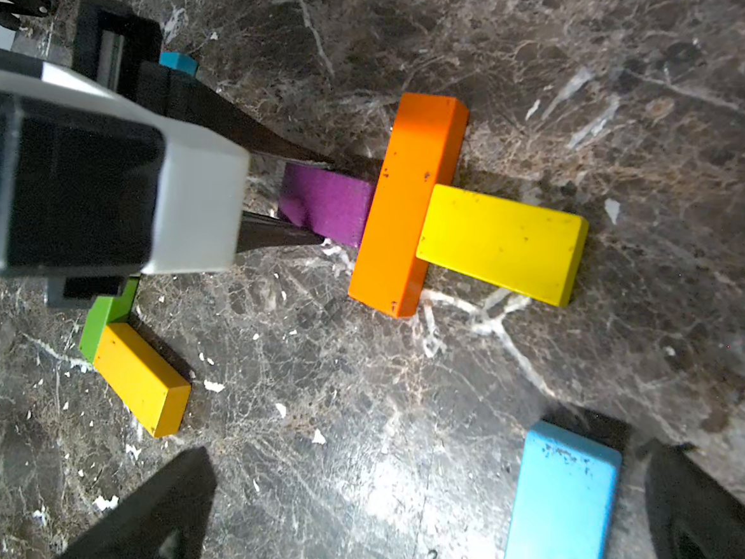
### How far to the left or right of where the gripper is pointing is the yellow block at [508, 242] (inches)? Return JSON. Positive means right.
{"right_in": 1.2}

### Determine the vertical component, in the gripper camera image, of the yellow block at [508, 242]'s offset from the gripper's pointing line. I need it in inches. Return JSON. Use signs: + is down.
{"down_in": -0.5}

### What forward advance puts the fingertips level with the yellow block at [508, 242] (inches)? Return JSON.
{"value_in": 3.0}

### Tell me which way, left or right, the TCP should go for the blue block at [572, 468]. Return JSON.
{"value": "right"}

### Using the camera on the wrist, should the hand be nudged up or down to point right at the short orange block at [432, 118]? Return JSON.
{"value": "up"}

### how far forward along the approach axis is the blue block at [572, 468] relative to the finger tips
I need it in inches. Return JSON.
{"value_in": 1.1}

